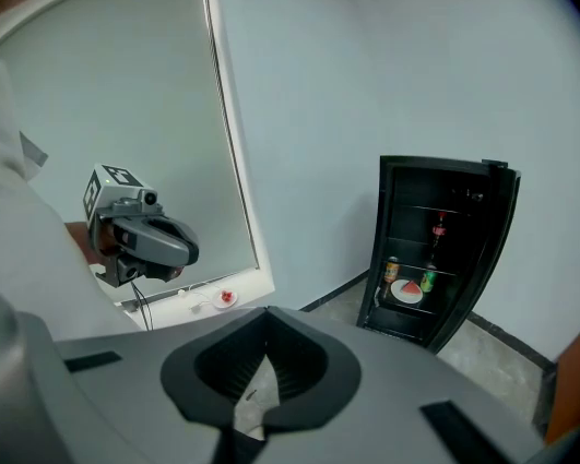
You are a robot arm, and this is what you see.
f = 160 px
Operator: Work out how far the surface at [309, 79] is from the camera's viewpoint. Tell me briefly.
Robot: Roughly 25.2 in from the viewpoint.
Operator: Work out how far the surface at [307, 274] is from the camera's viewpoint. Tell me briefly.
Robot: Roughly 39.9 in from the viewpoint.
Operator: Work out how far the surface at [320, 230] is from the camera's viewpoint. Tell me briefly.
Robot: Roughly 37.4 in from the viewpoint.
